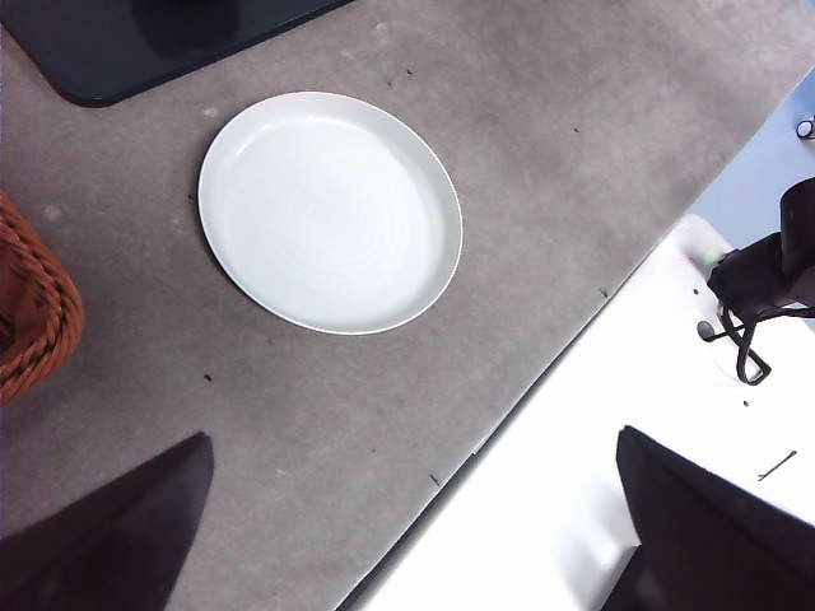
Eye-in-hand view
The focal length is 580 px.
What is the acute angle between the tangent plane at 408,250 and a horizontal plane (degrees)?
0
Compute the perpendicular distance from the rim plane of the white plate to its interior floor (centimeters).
1.1
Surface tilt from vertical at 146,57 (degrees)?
89
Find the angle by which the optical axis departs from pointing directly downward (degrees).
28
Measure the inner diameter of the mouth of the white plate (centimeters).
17.6
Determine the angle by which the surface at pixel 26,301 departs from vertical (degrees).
23
